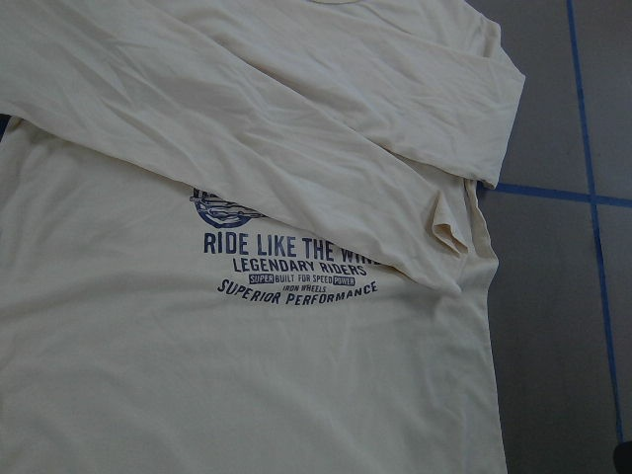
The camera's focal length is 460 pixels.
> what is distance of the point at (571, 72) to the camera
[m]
Around 0.56 m.
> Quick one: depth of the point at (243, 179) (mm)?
Around 358 mm.
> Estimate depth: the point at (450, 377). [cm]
Around 41 cm.
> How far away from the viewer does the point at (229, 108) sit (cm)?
Around 36 cm.
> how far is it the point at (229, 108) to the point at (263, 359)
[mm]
Around 197 mm.
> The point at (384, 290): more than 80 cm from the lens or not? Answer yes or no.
No.
